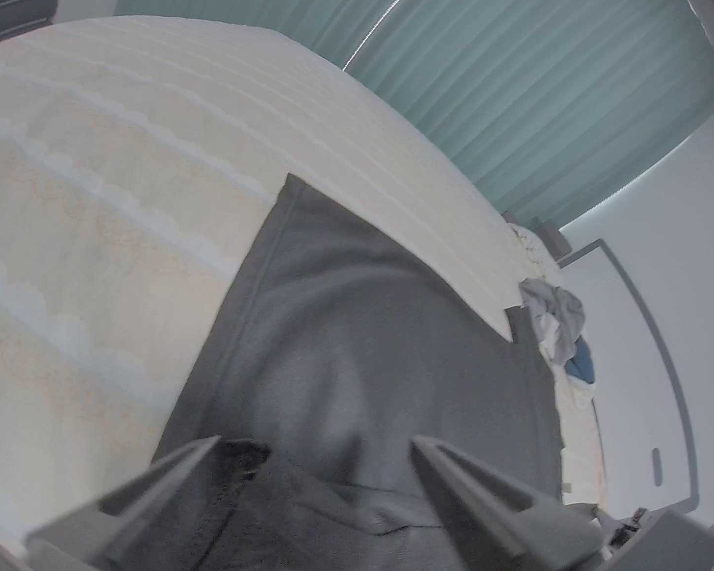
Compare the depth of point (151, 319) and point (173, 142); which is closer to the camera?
point (151, 319)
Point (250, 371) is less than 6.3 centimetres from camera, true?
no
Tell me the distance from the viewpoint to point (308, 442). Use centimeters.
10.3 centimetres
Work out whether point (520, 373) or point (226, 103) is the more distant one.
point (520, 373)
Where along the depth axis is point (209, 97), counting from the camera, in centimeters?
21.2 centimetres
